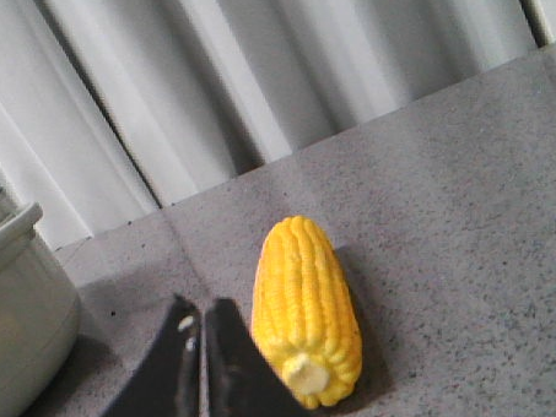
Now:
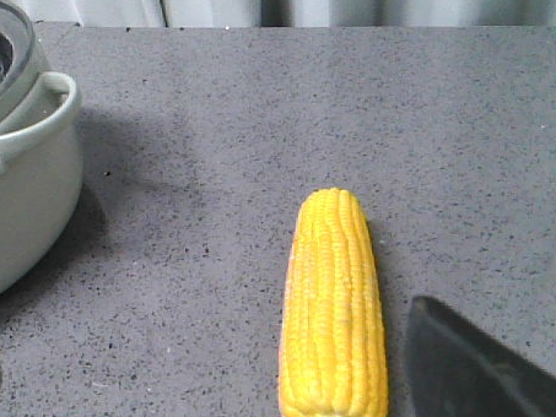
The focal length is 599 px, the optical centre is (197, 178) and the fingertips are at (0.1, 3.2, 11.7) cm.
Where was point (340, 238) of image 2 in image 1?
[289, 238]
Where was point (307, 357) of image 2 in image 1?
[263, 316]
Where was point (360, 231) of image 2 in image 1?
[310, 231]
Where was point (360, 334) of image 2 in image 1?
[310, 284]
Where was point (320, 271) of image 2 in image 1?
[272, 261]
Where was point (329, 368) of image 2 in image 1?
[281, 313]
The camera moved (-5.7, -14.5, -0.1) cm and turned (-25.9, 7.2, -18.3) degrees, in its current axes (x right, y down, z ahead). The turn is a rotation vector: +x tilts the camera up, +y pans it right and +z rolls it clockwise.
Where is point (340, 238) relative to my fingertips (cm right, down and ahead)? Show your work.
In image 1: (289, 238)
Lens distortion: small
With the camera's turn undone = (289, 238) rotated by (25.9, -7.2, 18.3) degrees = (236, -21)
Shift in y = -21 − 238 = -259 px
Pixels from centre = -21 − 178 = -199 px
Depth = (focal length × move down − pixels from centre × move ahead) ÷ shift = (599 × (-14.5) − (-199) × (-0.1)) ÷ (-259) = (-8685.5 − 19.9) ÷ (-259) = -8705.4 ÷ (-259) = 33.6 cm
Right of the camera = (x − centre x) × depth ÷ focal length = (340 − 197) × 33.6 ÷ 599 = 8.0 cm
Down from the camera = (y − centre y) × depth ÷ focal length = (238 − 178) × 33.6 ÷ 599 = 3.4 cm
Offset = (right, down, depth) − fingertips = (8.0, 3.4, 33.6) − (0.1, 3.2, 11.7) = (7.9, 0.2, 21.9) cm
If I closed now, would that point be between the fingertips? no
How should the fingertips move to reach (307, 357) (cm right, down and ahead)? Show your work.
In image 1: (263, 316)
Lens distortion: small
With the camera's turn undone = (263, 316) rotated by (25.9, -7.2, 18.3) degrees = (185, 46)
Shift in y = 46 − 357 = -311 px
Pixels from centre = 46 − 178 = -132 px
Depth = (focal length × move down − pixels from centre × move ahead) ÷ shift = (599 × (-14.5) − (-132) × (-0.1)) ÷ (-311) = (-8685.5 − 13.2) ÷ (-311) = -8698.7 ÷ (-311) = 28.0 cm
Right of the camera = (x − centre x) × depth ÷ focal length = (307 − 197) × 28.0 ÷ 599 = 5.1 cm
Down from the camera = (y − centre y) × depth ÷ focal length = (357 − 178) × 28.0 ÷ 599 = 8.4 cm
Offset = (right, down, depth) − fingertips = (5.1, 8.4, 28.0) − (0.1, 3.2, 11.7) = (5.0, 5.2, 16.3) cm
If I closed now, would that point be between the fingertips? no
